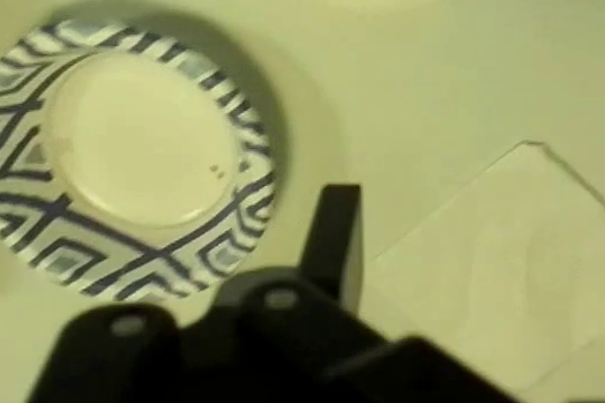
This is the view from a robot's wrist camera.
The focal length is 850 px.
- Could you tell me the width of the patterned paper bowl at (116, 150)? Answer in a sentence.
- Side to side, the width of the patterned paper bowl at (116, 150) is about 0.148m.
